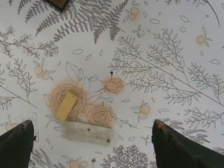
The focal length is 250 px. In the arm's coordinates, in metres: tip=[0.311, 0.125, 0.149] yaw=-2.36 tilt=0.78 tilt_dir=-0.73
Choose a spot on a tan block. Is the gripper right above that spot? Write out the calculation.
Tan block: pixel (67, 105)
Spot straight below the gripper: (100, 99)
Error right in the picture ≈ -0.035 m
Error up in the picture ≈ -0.004 m
Picture right, in the arm's axes = (cos(yaw), sin(yaw)) = (cos(-2.36), sin(-2.36)) = (-0.710, -0.704)
Picture up, in the arm's axes = (-sin(yaw), cos(yaw)) = (0.704, -0.710)
Move = error right · picture right + error up · picture up = -0.035 · (-0.710, -0.704) + (-0.004) · (0.704, -0.710) = (0.022, 0.027) m
Goal = tip + move = (0.311, 0.125) + (0.022, 0.027) = (0.333, 0.152) m
Distance to move = √(0.022² + 0.027²) = 0.035 m
Lined up (within 0.02 m)? 0.035 ≥ 0.02, so no
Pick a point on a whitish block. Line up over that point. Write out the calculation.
Whitish block: pixel (88, 132)
Spot straight below the gripper: (100, 99)
Error right in the picture ≈ -0.013 m
Error up in the picture ≈ -0.035 m
Picture right, in the arm's axes = (cos(yaw), sin(yaw)) = (cos(-2.36), sin(-2.36)) = (-0.710, -0.704)
Picture up, in the arm's axes = (-sin(yaw), cos(yaw)) = (0.704, -0.710)
Move = error right · picture right + error up · picture up = -0.013 · (-0.710, -0.704) + (-0.035) · (0.704, -0.710) = (-0.015, 0.034) m
Goal = tip + move = (0.311, 0.125) + (-0.015, 0.034) = (0.296, 0.159) m
Distance to move = √((-0.015)² + 0.034²) = 0.037 m
Lined up to begin with (within 0.02 m)? 0.037 ≥ 0.02, so no
